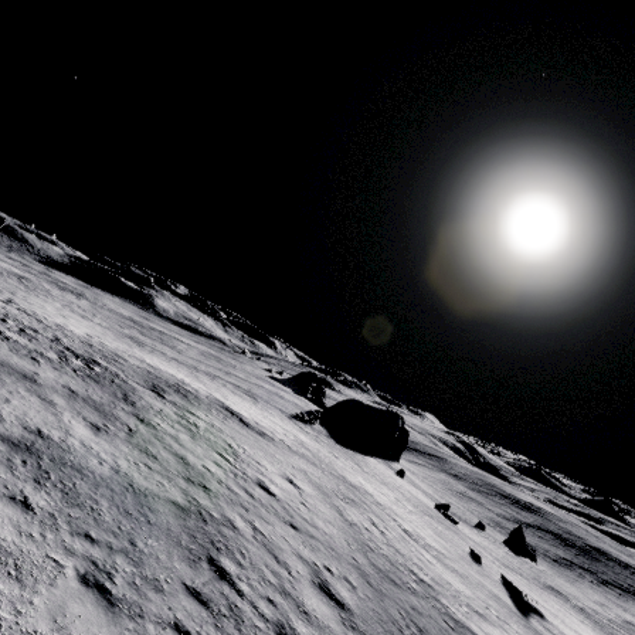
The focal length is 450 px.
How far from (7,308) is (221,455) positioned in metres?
16.1

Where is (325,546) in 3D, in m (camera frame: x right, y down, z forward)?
(0.28, 7.76, 14.54)

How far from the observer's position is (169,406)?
20.9m

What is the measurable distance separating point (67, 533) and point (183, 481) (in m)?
5.04

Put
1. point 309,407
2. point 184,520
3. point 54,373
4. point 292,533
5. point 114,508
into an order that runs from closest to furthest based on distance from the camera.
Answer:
point 114,508
point 184,520
point 292,533
point 54,373
point 309,407

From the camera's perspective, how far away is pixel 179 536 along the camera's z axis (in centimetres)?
1019

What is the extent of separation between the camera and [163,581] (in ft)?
27.8

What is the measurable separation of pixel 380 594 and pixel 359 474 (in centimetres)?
2139

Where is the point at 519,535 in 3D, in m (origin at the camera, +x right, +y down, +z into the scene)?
(16.42, 17.82, 34.62)

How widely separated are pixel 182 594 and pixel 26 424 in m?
6.19

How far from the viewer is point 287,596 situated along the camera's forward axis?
1040 cm

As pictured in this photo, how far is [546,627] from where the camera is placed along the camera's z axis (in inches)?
941

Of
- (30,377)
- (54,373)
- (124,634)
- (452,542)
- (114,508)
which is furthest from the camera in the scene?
(452,542)

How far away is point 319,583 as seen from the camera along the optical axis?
11.9 meters

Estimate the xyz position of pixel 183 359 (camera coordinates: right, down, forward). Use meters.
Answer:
(-15.10, 5.13, 51.85)

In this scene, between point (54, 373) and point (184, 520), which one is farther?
point (54, 373)

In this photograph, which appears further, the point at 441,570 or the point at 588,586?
the point at 588,586

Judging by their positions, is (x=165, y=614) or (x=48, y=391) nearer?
(x=165, y=614)

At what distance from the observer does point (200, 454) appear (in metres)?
16.5

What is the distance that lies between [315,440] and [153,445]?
24.9m

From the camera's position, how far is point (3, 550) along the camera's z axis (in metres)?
7.03

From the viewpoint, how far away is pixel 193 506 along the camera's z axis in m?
11.8

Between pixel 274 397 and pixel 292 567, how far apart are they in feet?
144
